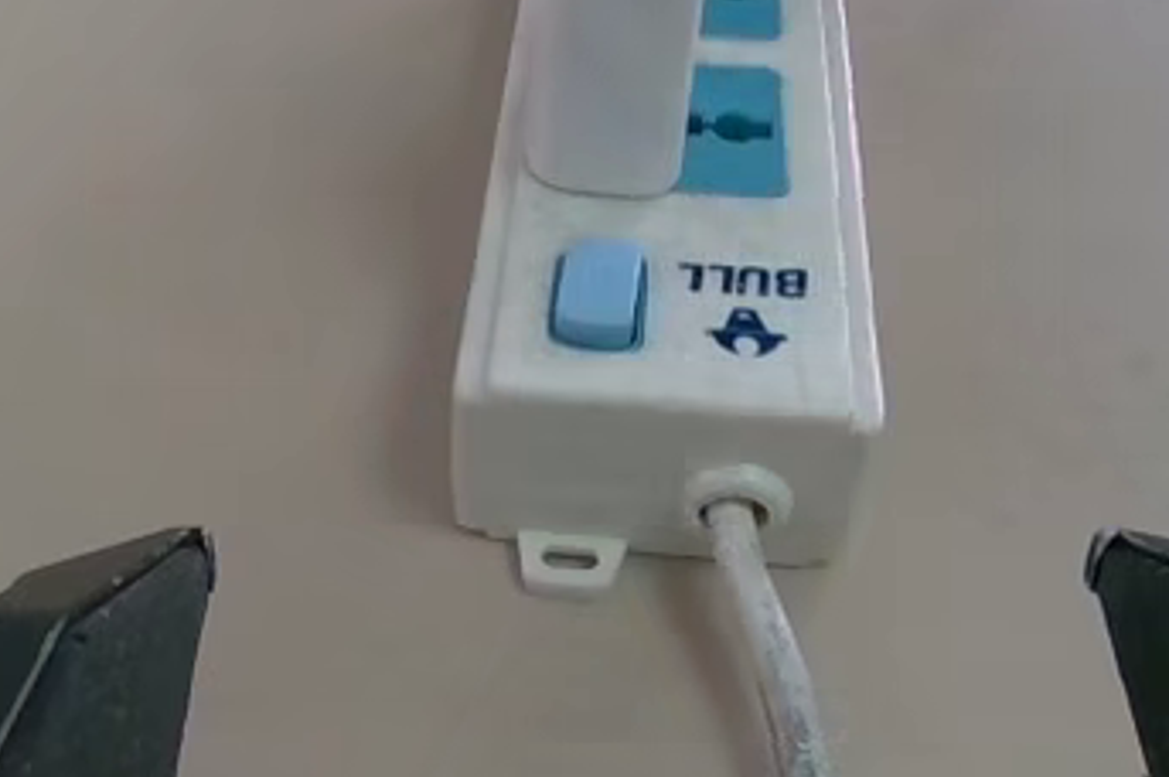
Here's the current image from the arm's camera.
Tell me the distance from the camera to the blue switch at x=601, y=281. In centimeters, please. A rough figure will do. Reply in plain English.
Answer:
Close to 19 cm.
